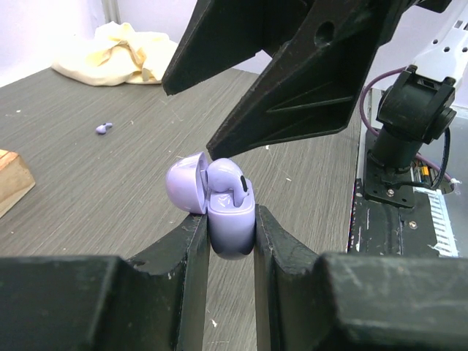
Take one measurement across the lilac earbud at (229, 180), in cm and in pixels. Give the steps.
Real size: about 2.1 cm
Edge pixels: (208, 166), (248, 194)
Size in the image = sqrt((248 - 208)^2 + (194 - 166)^2) = 49 px
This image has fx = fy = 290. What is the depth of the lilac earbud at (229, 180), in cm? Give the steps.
Depth = focal length * real size / size in the image = 290 * 2.1 / 49 = 12.4 cm
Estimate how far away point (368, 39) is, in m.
0.121
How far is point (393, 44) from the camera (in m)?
0.632
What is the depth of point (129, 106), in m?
0.558
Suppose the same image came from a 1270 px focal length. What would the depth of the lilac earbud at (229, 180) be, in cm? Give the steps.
Depth = focal length * real size / size in the image = 1270 * 2.1 / 49 = 54.4 cm
